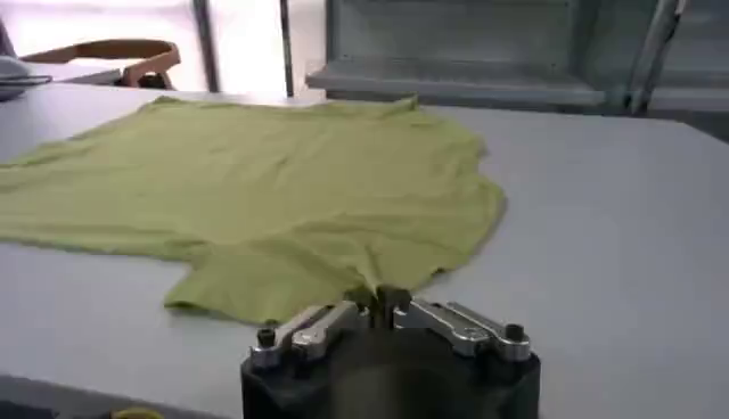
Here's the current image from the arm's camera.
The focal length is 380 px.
Relative to the camera, is pixel (439,120) nearer than pixel (198,95)?
[A] No
[B] Yes
[B]
Can you estimate how far pixel (439,120) is from pixel (3,165)?
[A] 81.6 cm
[B] 53.2 cm
[B]
What's the 3D distance pixel (198,95) to pixel (43,29)?
[A] 118.9 cm
[B] 204.1 cm
[B]
What is the depth value of pixel (21,371)?
[A] 5.7 cm
[B] 10.4 cm
[C] 3.2 cm
[D] 18.7 cm
[D]
Depth estimate for pixel (423,117), please.
[A] 58.3 cm
[B] 84.7 cm
[A]
between pixel (43,29) and pixel (497,62) which is further from camera
[A] pixel (497,62)
[B] pixel (43,29)
[B]
Give me the direct distance from pixel (21,371) to pixel (423,117).
[A] 98.2 cm
[B] 343.4 cm
[C] 183.6 cm
[D] 52.5 cm
[D]
